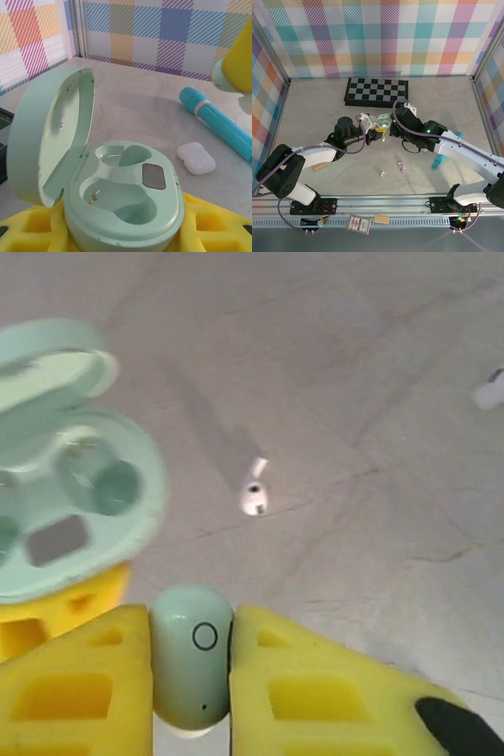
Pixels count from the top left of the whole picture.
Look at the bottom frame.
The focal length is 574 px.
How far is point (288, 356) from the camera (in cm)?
32.2
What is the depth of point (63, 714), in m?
0.072
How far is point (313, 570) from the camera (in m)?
0.293
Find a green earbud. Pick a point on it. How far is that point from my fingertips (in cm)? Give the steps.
Where the fingertips would meet: pixel (190, 640), depth: about 9.3 cm
Green earbud: pixel (191, 656), depth: about 8.3 cm
Ahead = object depth - fingertip depth = 8.3 - 9.3 = -1.0 cm
Right of the fingertips: about 0.0 cm
Down from the fingertips: about -0.1 cm
Total distance = sqrt(ahead^2 + right^2 + down^2) = sqrt((-1.0)^2 + 0.0^2 + (-0.1)^2) = 1.0 cm
